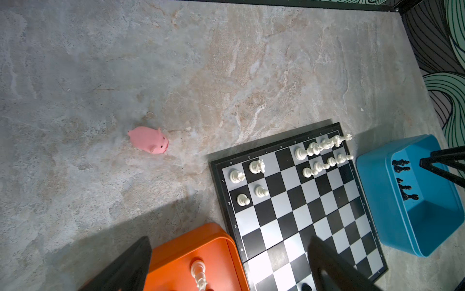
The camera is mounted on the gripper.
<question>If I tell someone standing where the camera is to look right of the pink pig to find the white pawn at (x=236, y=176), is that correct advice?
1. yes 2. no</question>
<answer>1.</answer>
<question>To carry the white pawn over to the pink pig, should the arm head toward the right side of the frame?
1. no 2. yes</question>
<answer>1.</answer>
